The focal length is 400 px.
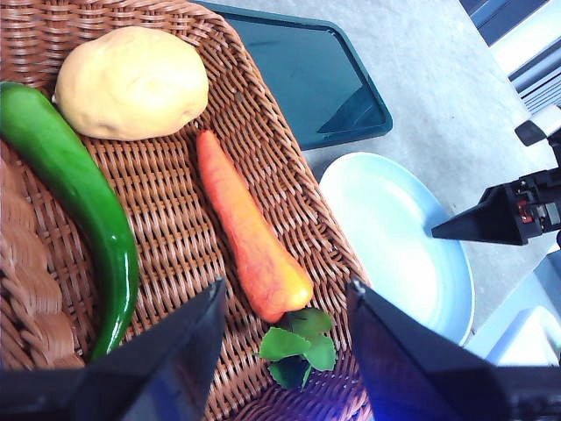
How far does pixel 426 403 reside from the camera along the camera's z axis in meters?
0.05

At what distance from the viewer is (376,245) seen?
1.289 ft

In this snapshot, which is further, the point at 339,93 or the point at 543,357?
the point at 543,357

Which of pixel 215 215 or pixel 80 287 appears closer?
pixel 80 287

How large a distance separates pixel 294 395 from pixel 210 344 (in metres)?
0.16

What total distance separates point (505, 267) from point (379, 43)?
0.37m

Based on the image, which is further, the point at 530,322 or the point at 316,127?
the point at 530,322

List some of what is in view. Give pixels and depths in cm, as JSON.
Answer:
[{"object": "yellow-brown potato", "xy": [132, 83], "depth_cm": 22.8}, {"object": "carrot", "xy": [249, 232], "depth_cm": 26.0}, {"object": "long green pepper", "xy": [79, 203], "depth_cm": 21.5}, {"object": "brown wicker basket", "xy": [289, 189], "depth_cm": 28.9}]

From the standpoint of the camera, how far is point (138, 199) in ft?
0.86

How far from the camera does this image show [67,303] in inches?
8.45

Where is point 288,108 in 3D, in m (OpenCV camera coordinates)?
(0.002, -0.105, 0.406)

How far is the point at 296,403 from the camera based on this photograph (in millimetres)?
224

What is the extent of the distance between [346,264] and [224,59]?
18.1 centimetres

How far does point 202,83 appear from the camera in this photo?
0.26m

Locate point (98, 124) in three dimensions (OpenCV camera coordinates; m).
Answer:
(-0.110, -0.051, 0.235)

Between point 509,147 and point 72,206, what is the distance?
727mm

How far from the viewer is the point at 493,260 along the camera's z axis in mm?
511

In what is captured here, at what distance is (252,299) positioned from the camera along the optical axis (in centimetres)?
24.9
